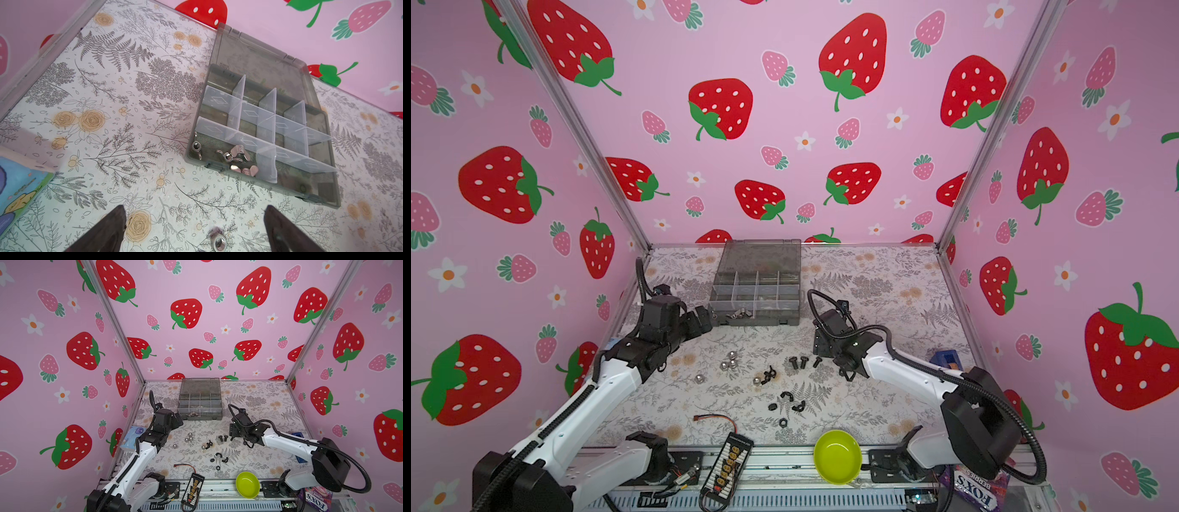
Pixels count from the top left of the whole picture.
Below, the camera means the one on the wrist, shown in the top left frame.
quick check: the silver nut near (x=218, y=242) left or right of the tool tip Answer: right
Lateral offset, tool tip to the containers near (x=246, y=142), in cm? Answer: 9.9 cm to the right
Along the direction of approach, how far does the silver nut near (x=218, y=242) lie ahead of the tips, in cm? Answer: 7.0 cm
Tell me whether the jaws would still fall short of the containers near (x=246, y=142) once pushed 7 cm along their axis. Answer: yes
